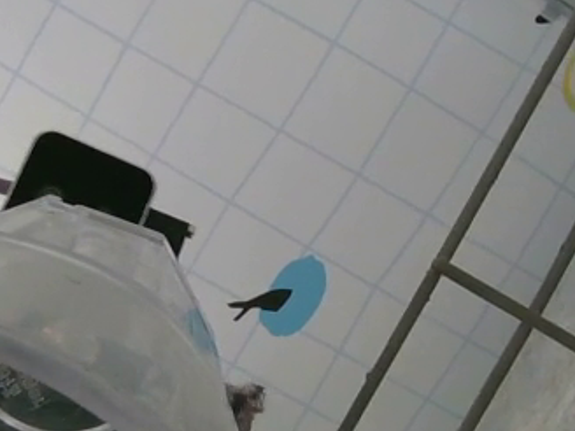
How far into the scene is the spot at [411, 349], counting from the camera, in inches? Round it. Answer: 27
What's the length of the vector from the spot at [272, 179] to the spot at [411, 349], in inches? Round it. Answer: 8
please estimate depth for the spot at [367, 244]
(in inches) Round it. Answer: 26
Which one is more in the foreground, the spot at [32, 177] or the spot at [237, 305]? Answer: spot at [32, 177]
